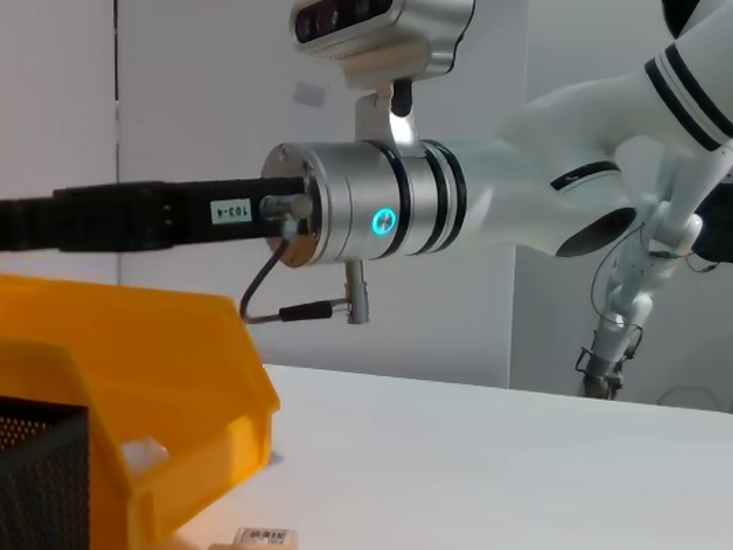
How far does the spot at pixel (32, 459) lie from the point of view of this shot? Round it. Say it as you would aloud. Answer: twenty-nine centimetres
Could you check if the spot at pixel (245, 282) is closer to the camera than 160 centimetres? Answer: yes
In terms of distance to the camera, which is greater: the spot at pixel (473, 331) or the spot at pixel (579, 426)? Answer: the spot at pixel (473, 331)
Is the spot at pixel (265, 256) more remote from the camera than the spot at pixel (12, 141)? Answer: yes
